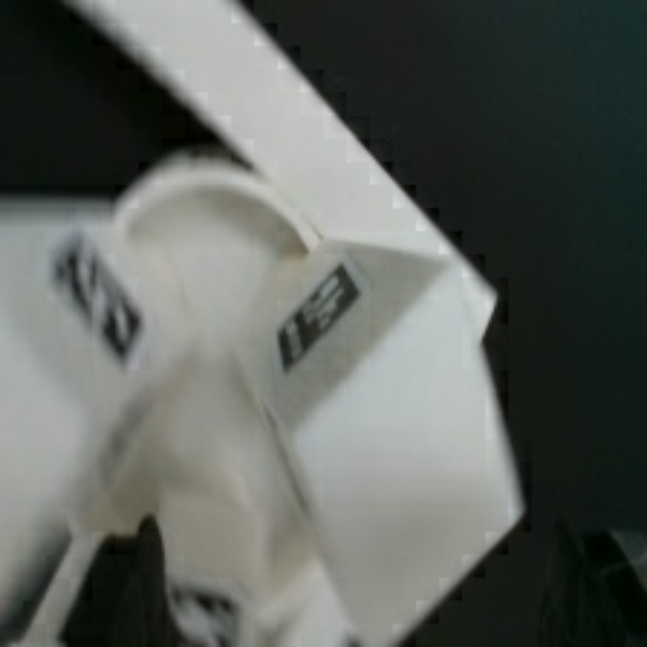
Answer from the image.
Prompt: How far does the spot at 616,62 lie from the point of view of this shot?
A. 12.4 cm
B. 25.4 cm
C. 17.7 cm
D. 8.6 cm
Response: C

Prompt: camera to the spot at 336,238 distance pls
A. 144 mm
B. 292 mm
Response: A

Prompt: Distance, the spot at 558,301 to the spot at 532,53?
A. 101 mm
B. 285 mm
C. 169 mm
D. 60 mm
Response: D

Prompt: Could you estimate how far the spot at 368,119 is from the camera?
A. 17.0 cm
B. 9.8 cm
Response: A

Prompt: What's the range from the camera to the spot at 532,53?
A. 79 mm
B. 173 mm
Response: B

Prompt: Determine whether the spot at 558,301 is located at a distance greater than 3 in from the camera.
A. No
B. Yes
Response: B

